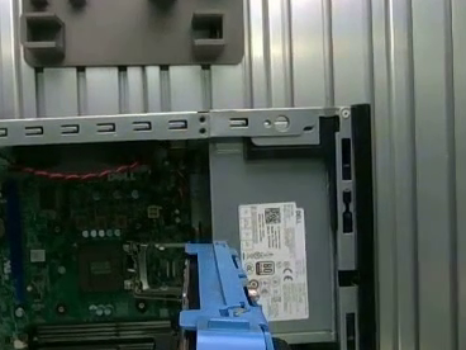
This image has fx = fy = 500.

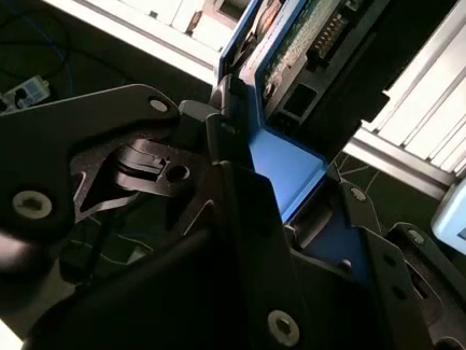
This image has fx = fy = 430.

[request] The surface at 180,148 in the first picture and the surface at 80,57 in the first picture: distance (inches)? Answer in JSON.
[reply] {"result_in": 5.0}
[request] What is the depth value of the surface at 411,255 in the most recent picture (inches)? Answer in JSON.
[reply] {"result_in": 4.7}
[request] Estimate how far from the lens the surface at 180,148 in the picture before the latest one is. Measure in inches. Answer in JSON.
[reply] {"result_in": 18.1}
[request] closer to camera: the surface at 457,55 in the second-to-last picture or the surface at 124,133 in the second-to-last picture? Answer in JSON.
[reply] {"result": "surface at 124,133 in the second-to-last picture"}
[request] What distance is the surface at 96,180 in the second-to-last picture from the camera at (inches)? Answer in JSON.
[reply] {"result_in": 17.7}
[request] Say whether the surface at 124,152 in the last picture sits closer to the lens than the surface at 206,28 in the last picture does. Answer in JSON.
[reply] {"result": true}
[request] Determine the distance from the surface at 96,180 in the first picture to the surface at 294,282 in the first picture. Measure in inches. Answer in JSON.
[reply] {"result_in": 8.3}
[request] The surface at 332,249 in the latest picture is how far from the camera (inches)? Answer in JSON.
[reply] {"result_in": 4.4}
